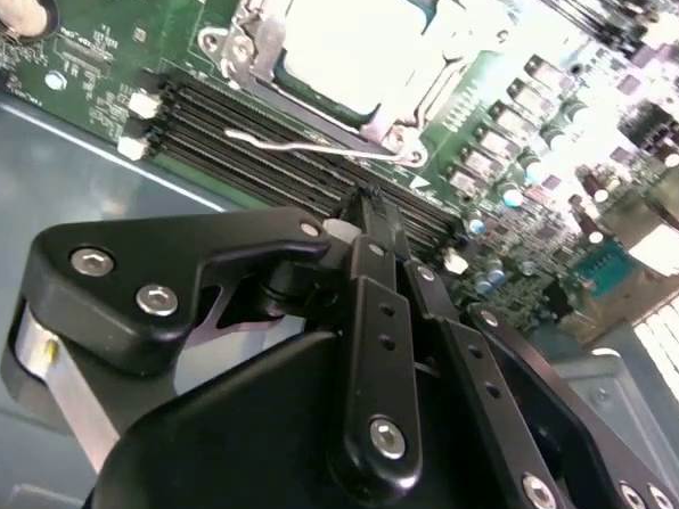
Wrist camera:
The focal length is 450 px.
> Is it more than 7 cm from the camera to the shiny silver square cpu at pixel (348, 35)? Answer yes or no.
yes
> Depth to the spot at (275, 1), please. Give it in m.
Its depth is about 0.158 m.
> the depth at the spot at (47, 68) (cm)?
Roughly 18.5 cm from the viewpoint.
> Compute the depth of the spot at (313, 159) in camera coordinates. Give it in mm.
I'd say 200 mm.
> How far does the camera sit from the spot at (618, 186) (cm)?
Its depth is about 19.9 cm.
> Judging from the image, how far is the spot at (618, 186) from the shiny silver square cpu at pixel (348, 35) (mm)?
Roughly 136 mm in a straight line.
